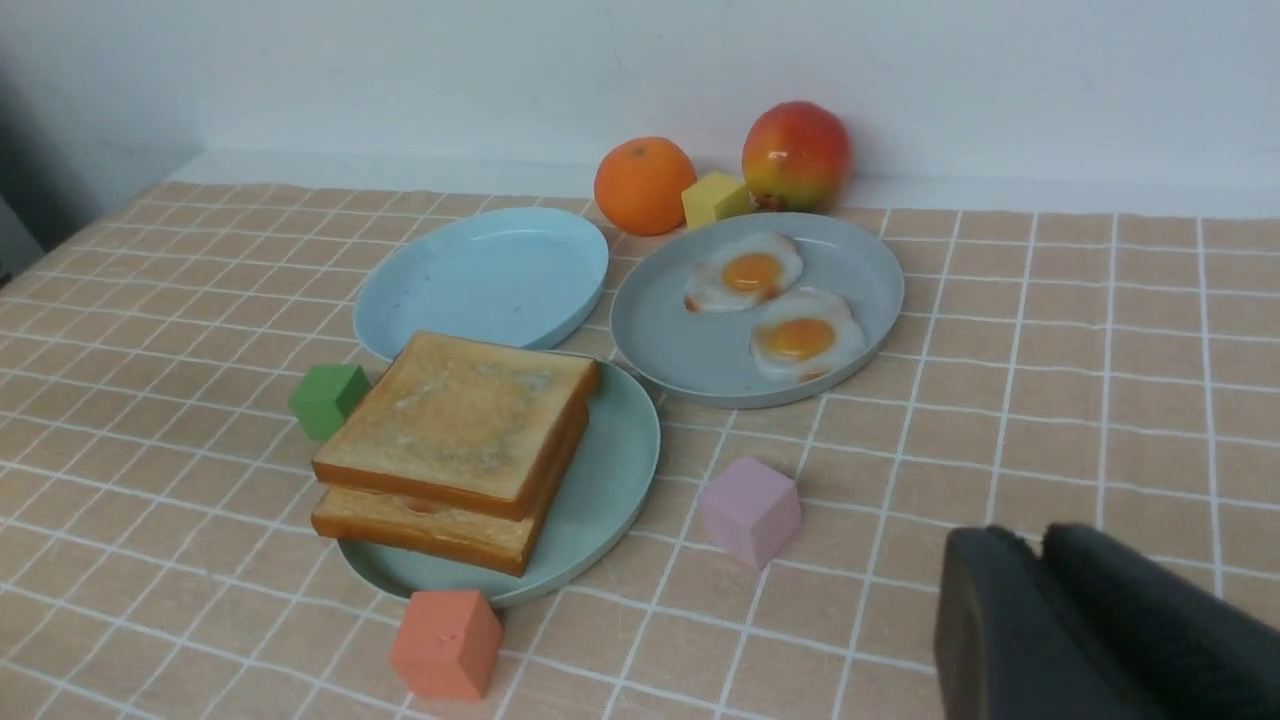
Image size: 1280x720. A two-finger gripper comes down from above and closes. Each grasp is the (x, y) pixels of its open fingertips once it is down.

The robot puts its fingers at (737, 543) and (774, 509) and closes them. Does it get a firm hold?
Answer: No

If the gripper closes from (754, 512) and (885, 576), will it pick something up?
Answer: No

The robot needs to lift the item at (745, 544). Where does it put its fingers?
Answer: [[671, 514], [839, 534]]

